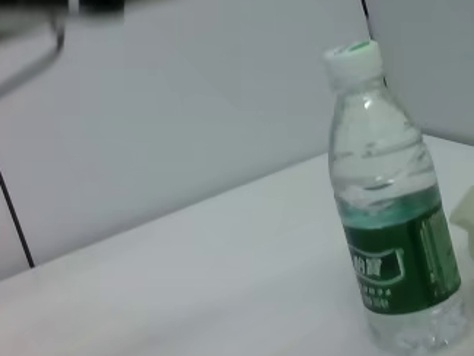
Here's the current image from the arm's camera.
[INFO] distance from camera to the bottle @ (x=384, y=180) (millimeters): 480
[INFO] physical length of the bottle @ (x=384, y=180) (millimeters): 182
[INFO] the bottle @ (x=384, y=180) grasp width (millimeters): 57
